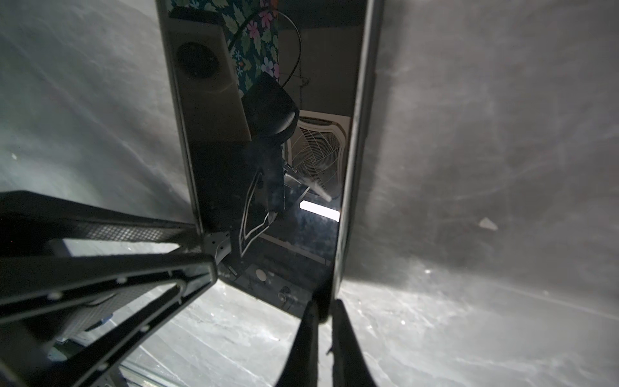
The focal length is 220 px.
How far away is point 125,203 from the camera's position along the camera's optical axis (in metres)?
0.133

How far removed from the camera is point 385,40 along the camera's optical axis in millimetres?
64

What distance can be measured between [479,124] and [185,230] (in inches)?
5.28

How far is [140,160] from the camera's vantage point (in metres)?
0.115

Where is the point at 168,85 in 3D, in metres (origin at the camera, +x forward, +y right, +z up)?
(0.092, -0.066, 0.041)

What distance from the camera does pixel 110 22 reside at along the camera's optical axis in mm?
89

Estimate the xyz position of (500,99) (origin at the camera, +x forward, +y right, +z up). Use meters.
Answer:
(0.062, 0.051, 0.024)

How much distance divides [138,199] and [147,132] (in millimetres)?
45

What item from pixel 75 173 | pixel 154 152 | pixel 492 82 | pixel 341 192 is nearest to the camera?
pixel 492 82

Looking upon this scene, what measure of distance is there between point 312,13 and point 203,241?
0.109 m

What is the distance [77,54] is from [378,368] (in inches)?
8.35

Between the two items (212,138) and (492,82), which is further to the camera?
(212,138)

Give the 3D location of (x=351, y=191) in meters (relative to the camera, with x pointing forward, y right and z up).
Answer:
(0.084, 0.011, -0.001)

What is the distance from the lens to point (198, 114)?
0.091 m

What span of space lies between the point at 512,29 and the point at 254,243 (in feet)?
0.390

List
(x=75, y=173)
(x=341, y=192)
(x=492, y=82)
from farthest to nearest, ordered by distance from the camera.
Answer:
(x=75, y=173) > (x=341, y=192) > (x=492, y=82)

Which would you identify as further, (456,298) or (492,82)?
(456,298)

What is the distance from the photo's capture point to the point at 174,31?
81 millimetres

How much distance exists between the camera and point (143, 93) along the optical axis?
0.320 feet

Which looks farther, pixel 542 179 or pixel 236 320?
pixel 236 320

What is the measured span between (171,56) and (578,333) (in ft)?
0.607

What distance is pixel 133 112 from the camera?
10.3 centimetres

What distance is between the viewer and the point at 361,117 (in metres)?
0.073
